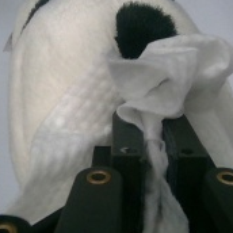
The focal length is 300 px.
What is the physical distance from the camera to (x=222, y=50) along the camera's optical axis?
10.8 cm

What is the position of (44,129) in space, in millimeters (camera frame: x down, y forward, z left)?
(5, 109, 27)

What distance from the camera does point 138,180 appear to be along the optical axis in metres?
0.078

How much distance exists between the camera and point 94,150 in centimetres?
9.5

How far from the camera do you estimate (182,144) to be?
0.082 m

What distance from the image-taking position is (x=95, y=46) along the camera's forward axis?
117 millimetres

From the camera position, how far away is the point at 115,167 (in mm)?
78

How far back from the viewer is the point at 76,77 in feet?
0.375

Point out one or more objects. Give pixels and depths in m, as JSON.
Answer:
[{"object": "black ear", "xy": [138, 26], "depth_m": 0.120}, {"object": "crumpled white wipe", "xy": [175, 75], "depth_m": 0.096}]

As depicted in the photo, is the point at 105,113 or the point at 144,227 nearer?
the point at 144,227

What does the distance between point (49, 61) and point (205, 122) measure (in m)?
0.070

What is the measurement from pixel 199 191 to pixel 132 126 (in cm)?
2.9

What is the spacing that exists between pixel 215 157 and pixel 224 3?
299 millimetres

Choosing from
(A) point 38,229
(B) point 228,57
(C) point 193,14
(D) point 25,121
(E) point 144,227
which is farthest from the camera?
(C) point 193,14

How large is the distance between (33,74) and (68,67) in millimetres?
19

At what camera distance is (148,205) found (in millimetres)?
84

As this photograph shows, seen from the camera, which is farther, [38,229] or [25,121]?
[25,121]

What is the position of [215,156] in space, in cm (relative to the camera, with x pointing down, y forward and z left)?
(1.5, 11.0, -3.7)
